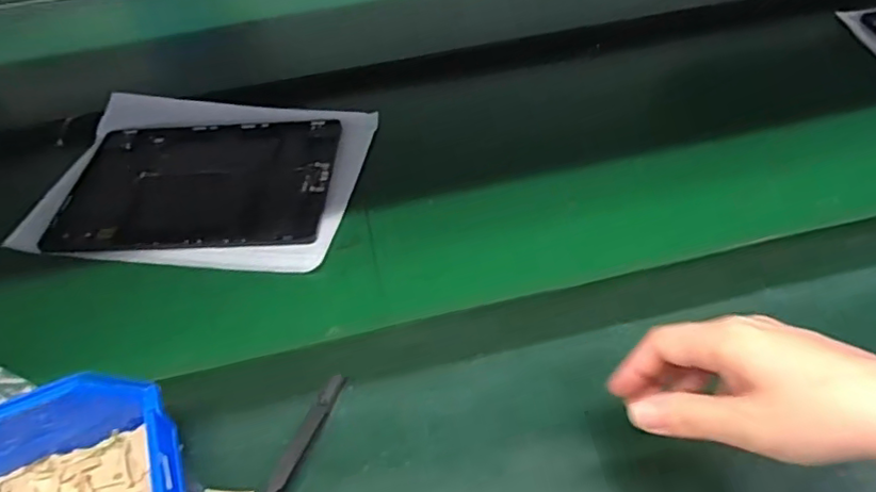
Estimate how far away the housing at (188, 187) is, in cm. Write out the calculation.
Endpoints: (38, 246), (340, 126)
Physical span ≈ 29.7 cm
Span in pixels = √((340 - 38)² + (246 - 126)²) = 325 px
Focal length ≈ 610 px
Depth = focal length · physical span / span in pixels = 610 · 29.7 / 325 = 55.7 cm
